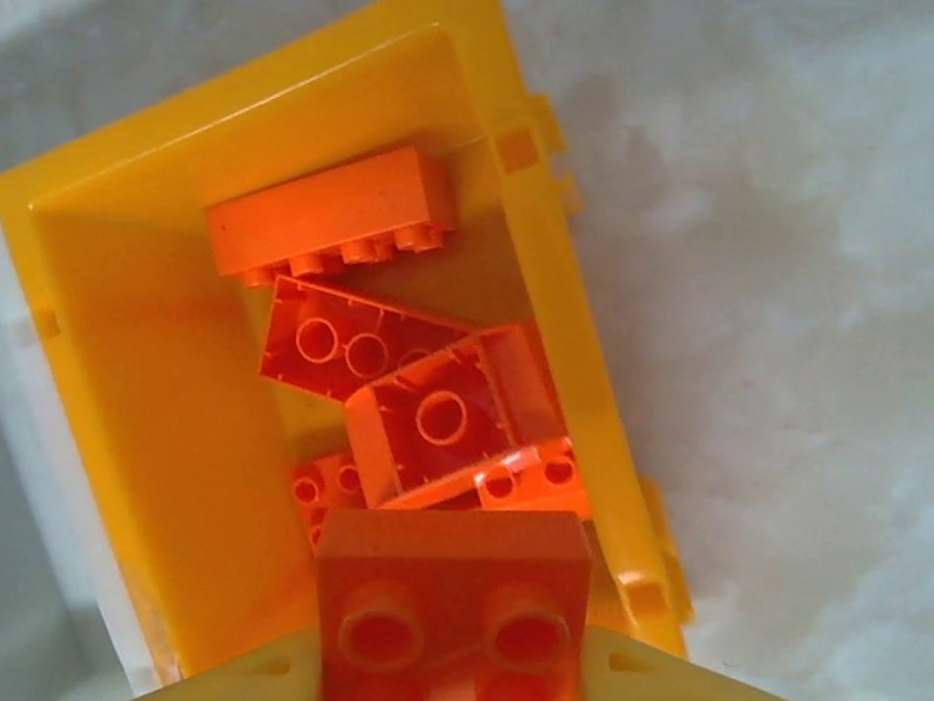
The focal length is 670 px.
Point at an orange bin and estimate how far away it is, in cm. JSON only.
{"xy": [101, 390], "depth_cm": 15.7}
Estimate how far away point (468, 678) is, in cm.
8.1
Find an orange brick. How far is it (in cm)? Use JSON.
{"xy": [455, 645], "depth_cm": 8.0}
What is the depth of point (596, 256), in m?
0.19
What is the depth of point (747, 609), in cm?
20.1
